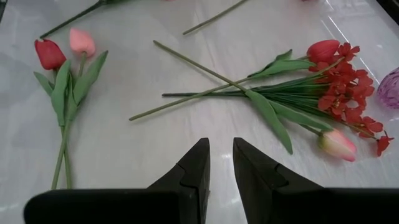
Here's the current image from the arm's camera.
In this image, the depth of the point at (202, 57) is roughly 33 cm.
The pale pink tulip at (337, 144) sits 24 cm from the camera.
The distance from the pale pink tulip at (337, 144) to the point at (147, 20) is 36 cm.
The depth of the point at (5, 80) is 30 cm.
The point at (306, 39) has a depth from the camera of 36 cm.
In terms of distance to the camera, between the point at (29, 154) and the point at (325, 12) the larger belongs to the point at (325, 12).
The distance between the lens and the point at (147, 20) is 36 cm.
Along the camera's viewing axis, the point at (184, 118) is 28 cm out.
